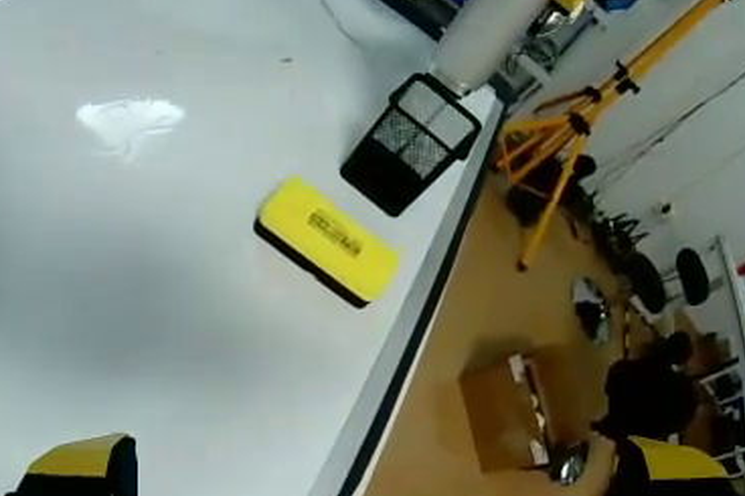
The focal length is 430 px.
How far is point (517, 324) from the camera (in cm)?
163.0
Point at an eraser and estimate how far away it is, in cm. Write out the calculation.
Position in the image: (328, 239)
Endpoints: (269, 197), (387, 288)
Apparent size = sqrt((387 - 269)^2 + (288 - 197)^2) = 149 px
Physical size: about 11.2 cm
Depth = focal length * physical size / apparent size = 430 * 11.2 / 149 = 32.3 cm
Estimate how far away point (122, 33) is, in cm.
33.2
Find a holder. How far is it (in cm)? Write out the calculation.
Position in the image: (411, 144)
Endpoints: (377, 117), (442, 171)
Apparent size = sqrt((442 - 377)^2 + (171 - 117)^2) = 85 px
Physical size: about 7.1 cm
Depth = focal length * physical size / apparent size = 430 * 7.1 / 85 = 35.9 cm
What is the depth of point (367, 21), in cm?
57.5
